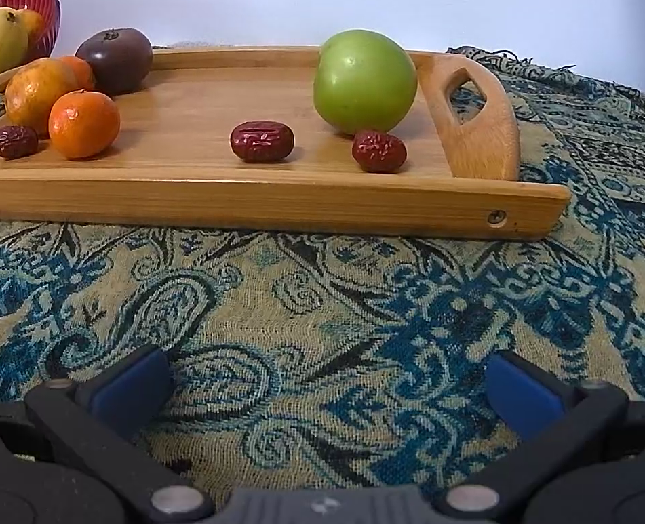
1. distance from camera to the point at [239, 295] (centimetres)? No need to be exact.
It's 18 cm away.
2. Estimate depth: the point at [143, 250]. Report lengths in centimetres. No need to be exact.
20 cm.
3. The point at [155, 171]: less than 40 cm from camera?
Yes
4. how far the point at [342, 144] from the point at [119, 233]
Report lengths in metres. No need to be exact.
0.13 m or so.
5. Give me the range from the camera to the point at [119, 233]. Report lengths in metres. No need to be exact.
Looks like 0.21 m.
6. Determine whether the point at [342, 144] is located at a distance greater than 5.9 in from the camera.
Yes
